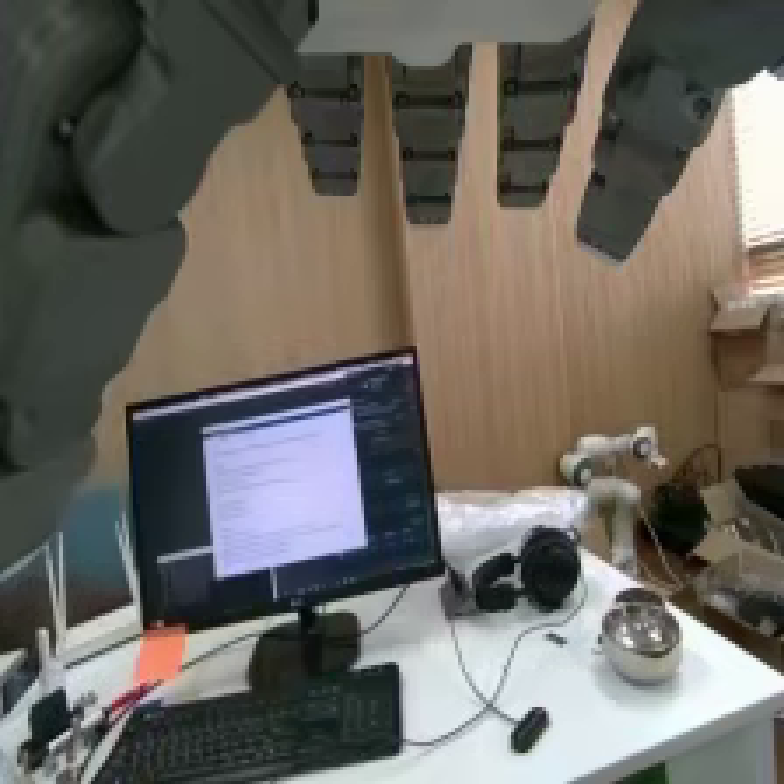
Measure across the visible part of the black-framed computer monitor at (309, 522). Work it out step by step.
True size ≈ 54.1 cm
Opposite edges: (138, 545), (433, 506)
Size in the image = √((433 − 138)² + (545 − 506)²) = 298 px
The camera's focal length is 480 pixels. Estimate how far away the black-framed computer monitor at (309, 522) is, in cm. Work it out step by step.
Depth = focal length × true size / size in the image = 480 × 54.1 / 298 = 87.1 cm
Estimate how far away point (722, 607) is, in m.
1.86
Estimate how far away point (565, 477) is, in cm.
259.5
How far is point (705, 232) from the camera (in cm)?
306.5
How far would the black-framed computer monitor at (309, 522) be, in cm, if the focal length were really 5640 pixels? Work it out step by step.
Depth = focal length × true size / size in the image = 5640 × 54.1 / 298 = 1023.9 cm
